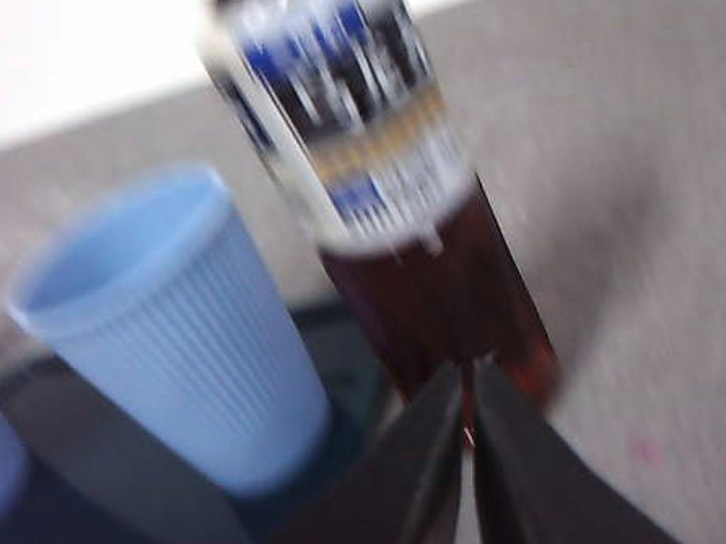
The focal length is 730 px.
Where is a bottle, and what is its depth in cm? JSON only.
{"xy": [311, 49], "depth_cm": 19.5}
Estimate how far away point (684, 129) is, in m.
0.395
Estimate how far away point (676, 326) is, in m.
0.288
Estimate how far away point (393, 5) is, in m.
0.203
